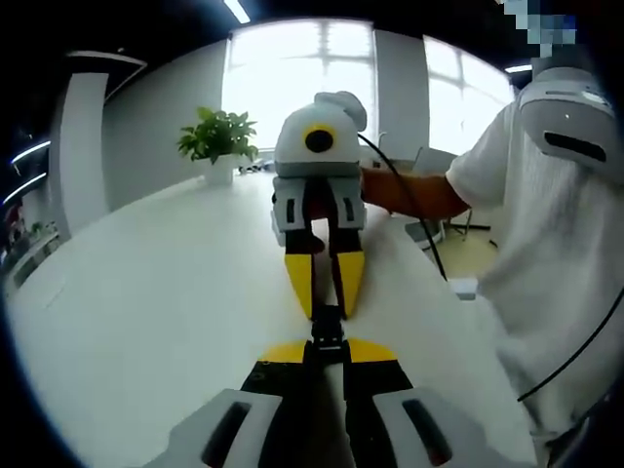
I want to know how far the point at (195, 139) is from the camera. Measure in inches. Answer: about 27.0 in
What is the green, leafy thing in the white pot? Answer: A potted plant
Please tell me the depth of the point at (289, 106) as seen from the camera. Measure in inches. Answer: about 76.1 in
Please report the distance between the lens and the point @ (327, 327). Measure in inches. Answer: about 5.1 in
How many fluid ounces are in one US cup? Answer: There are 8 US fluid ounces in one US cup.
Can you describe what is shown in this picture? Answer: A person in a white top holds a grey and white gripper with yellow-tipped jaws over a white table, facing the camera's own gripper, with a small black item between the two sets of jaws.
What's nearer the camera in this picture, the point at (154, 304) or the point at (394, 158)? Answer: the point at (154, 304)
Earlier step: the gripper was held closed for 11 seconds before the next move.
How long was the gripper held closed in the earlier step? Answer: It was held closed for 11 seconds.
